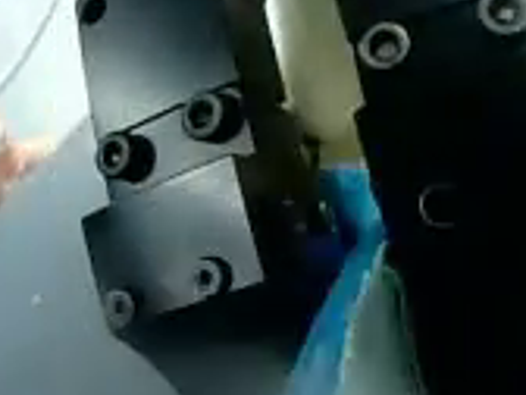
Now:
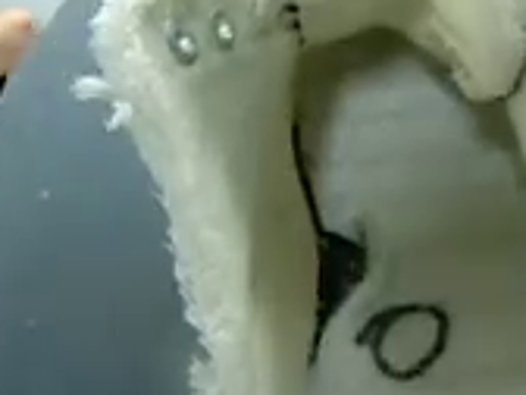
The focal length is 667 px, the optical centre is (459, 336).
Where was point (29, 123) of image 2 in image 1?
[27, 236]
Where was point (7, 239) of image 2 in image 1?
out of view
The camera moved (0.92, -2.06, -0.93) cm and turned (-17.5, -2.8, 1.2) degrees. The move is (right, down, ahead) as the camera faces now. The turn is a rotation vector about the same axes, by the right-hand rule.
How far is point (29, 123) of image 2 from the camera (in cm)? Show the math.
Same point in image 1: (27, 236)
Lens distortion: too large to triangulate
Depth: about 25.6 cm
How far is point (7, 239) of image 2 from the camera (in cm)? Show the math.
Same point in image 1: out of view, so can't triangulate
Depth: about 20.5 cm
